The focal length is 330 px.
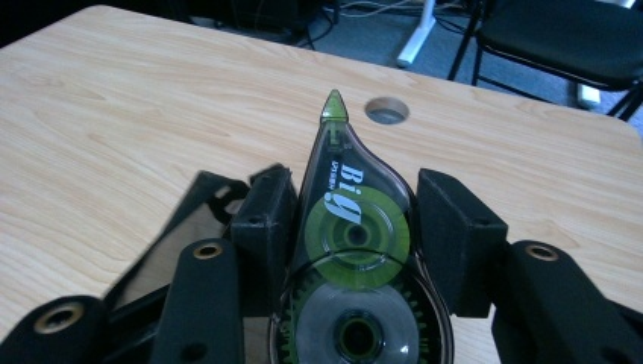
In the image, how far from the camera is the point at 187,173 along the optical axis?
31.4 cm

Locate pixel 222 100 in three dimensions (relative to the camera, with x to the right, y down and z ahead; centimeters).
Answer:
(-11.6, -9.5, 38.7)

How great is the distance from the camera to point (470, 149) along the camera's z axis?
328 millimetres

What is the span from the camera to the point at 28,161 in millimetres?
329

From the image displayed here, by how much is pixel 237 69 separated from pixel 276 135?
0.143m

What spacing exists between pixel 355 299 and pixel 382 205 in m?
0.023

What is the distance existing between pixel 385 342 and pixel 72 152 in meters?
0.383

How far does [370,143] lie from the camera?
33.6 centimetres

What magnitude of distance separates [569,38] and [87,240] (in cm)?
101.4

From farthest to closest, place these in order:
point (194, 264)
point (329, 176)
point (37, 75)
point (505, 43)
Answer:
point (505, 43)
point (37, 75)
point (329, 176)
point (194, 264)

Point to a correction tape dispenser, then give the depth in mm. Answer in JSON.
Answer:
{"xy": [354, 243], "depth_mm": 77}

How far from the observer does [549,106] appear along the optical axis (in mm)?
368

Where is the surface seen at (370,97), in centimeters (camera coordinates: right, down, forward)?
(5.8, -9.8, 38.4)

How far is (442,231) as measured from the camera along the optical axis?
8.1 centimetres

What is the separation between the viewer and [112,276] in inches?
9.80

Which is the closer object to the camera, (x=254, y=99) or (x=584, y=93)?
(x=254, y=99)

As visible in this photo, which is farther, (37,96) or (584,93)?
(584,93)

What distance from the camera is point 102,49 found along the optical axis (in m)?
0.470
